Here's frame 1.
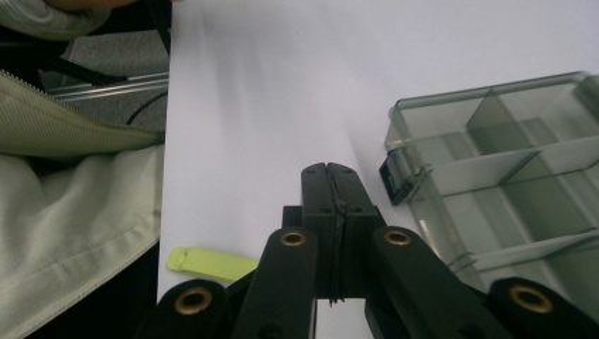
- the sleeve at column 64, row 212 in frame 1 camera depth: 0.21 m
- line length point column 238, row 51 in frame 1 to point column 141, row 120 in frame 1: 0.95 m
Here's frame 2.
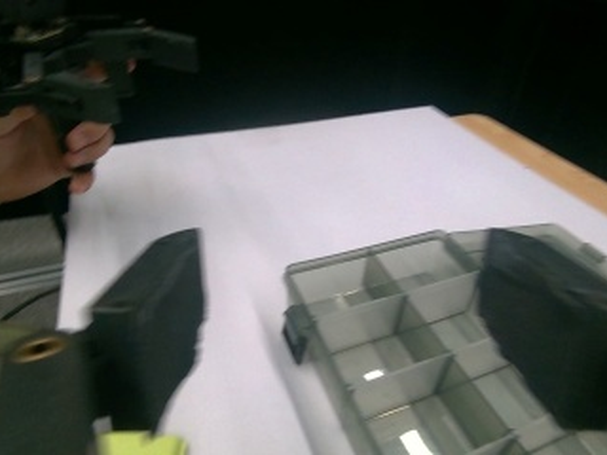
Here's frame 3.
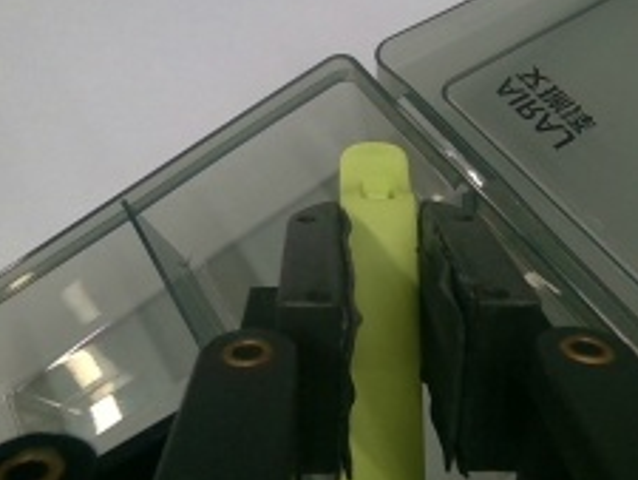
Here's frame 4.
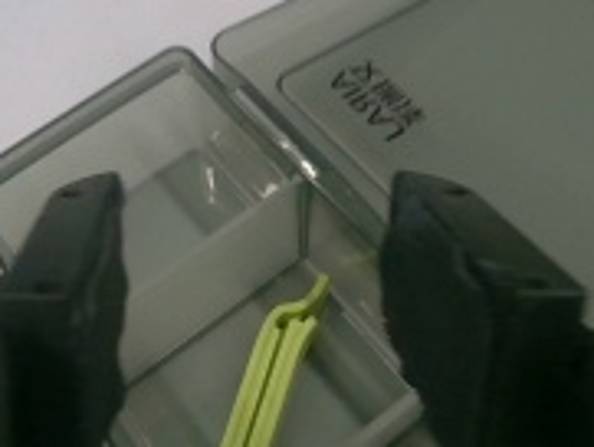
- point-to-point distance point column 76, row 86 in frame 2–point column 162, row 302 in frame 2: 0.22 m
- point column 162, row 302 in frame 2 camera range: 0.07 m
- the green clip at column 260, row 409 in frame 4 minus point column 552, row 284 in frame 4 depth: 0.09 m
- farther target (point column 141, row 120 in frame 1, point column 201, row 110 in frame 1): point column 141, row 120 in frame 1
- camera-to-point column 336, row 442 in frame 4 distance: 0.17 m
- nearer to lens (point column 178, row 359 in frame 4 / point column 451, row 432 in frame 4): point column 451, row 432 in frame 4
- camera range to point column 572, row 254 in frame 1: 0.15 m
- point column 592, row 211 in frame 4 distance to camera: 0.19 m
